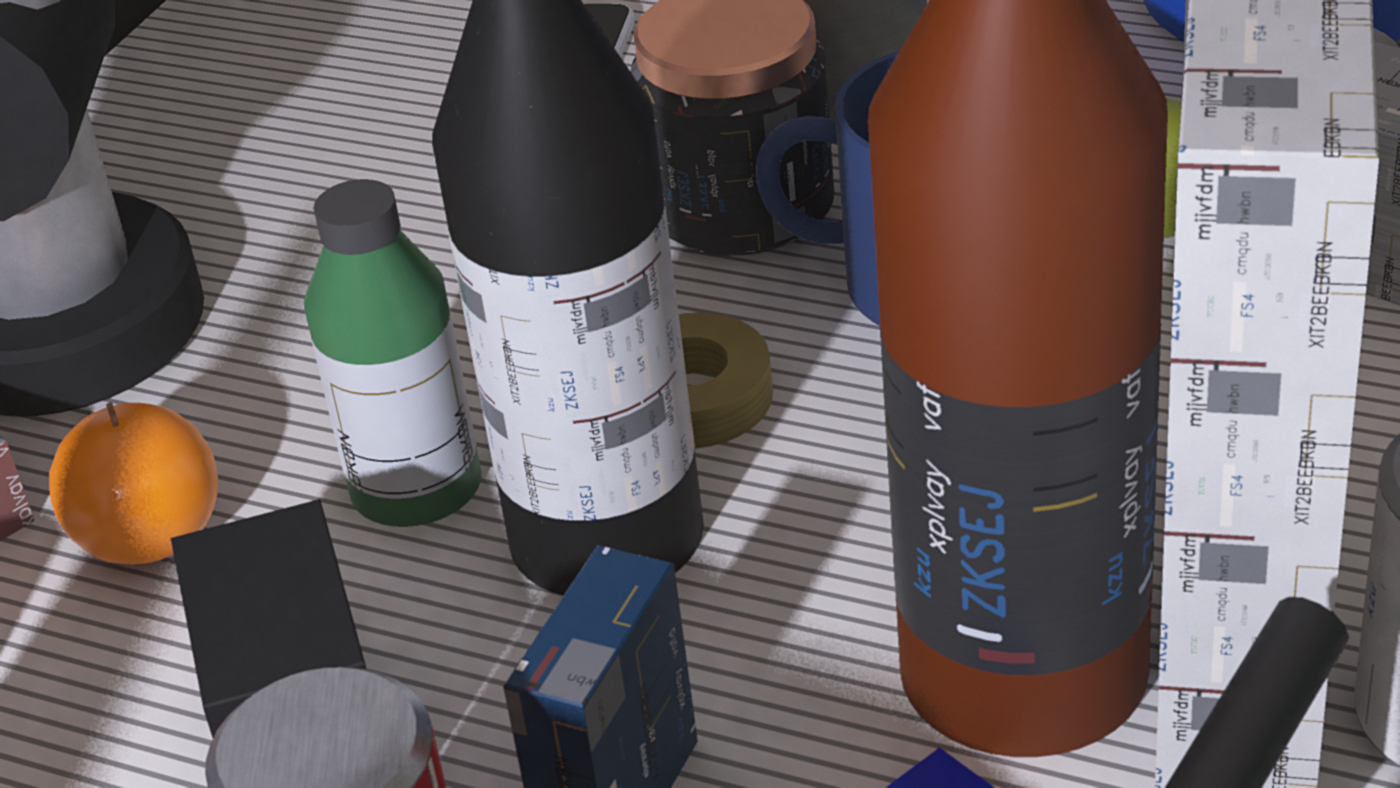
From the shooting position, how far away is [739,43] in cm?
102.8

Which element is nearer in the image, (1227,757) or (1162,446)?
(1227,757)

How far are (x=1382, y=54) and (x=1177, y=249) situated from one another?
40.3cm

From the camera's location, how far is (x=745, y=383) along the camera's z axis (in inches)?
38.31

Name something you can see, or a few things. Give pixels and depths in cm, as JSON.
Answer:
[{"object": "bottle", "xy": [388, 362], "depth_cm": 90.2}, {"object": "box", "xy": [606, 682], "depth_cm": 76.2}]

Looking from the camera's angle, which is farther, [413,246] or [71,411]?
[71,411]

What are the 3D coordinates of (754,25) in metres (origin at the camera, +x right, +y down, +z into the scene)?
(0.023, -0.158, 1.039)

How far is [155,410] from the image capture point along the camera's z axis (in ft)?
3.071

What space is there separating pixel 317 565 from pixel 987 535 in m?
0.231

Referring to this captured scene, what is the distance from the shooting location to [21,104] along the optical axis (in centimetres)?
94.3

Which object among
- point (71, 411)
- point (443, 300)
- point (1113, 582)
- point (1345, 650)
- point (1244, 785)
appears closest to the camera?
point (1244, 785)

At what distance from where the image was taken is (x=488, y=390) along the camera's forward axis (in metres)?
0.869

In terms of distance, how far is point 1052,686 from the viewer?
0.808 meters

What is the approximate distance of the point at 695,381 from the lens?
1.008 meters

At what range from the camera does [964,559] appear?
2.559ft

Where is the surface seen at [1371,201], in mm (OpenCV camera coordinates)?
(173, -50, 626)

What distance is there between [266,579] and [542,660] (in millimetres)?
119

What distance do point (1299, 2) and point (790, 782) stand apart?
0.317 m
